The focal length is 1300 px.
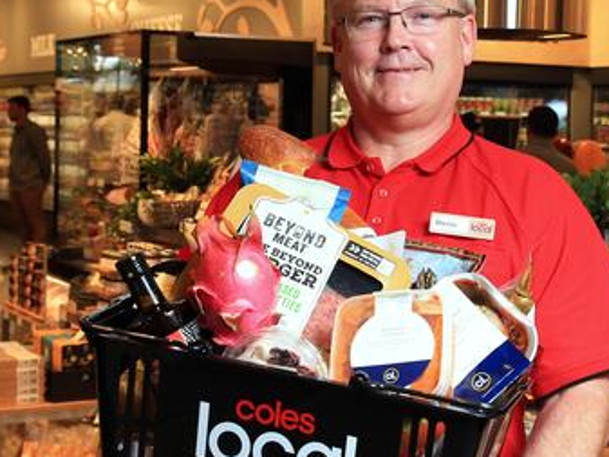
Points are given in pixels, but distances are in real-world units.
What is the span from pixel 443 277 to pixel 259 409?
0.31 meters

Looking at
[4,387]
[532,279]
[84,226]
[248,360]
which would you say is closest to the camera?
[248,360]

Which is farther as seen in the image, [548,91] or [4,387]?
[548,91]

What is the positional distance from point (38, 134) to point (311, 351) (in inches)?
488

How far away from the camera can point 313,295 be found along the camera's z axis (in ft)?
4.42

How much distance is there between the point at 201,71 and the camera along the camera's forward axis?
8759mm

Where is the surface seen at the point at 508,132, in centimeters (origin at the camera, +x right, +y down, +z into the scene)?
(151, -71, 962)

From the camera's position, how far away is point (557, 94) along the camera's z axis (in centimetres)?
1200

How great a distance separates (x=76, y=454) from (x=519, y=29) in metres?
2.27

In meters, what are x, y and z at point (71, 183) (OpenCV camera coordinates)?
(-1.76, -0.34, 9.79)

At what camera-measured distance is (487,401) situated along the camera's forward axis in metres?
1.30

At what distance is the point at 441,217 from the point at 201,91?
712cm

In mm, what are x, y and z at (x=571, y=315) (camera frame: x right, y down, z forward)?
(342, 111, 1664)

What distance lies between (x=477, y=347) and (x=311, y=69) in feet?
29.0

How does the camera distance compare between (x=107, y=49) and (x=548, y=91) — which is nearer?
(x=107, y=49)

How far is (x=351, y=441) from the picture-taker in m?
1.24

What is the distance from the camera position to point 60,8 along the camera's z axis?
15894 millimetres

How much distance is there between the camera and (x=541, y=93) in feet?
39.2

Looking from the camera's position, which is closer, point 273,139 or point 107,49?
point 273,139

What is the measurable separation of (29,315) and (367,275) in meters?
5.31

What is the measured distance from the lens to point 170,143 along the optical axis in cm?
841

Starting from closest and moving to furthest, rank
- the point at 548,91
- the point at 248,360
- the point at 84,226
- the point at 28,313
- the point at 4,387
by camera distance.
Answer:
1. the point at 248,360
2. the point at 4,387
3. the point at 28,313
4. the point at 84,226
5. the point at 548,91

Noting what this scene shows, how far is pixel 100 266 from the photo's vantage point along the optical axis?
580cm
